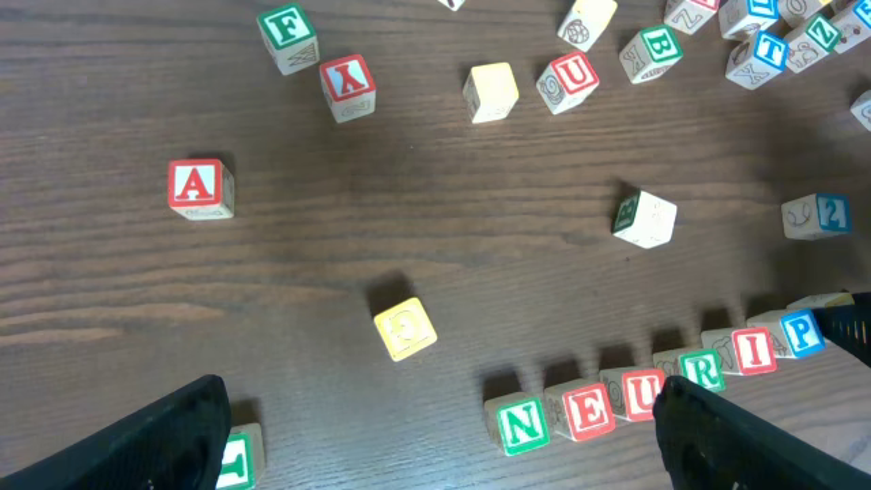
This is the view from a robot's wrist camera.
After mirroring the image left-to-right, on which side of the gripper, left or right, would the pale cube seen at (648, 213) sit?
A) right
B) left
B)

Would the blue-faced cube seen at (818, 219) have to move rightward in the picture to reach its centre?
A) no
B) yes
A)

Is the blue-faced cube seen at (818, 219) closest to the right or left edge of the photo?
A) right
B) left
A)

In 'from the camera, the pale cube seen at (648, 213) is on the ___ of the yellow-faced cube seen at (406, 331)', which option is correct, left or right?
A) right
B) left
A)

